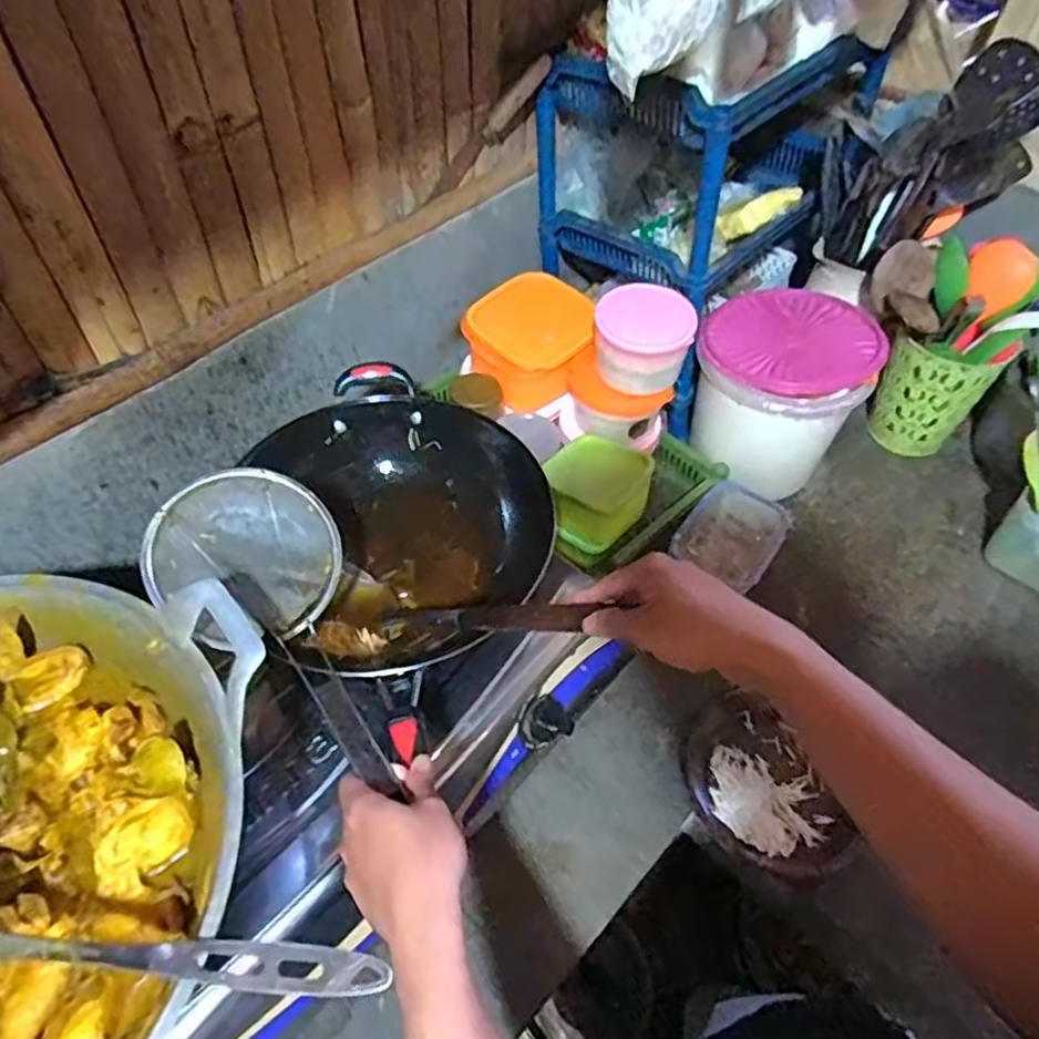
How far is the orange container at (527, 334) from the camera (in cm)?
94.8
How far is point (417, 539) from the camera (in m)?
0.671
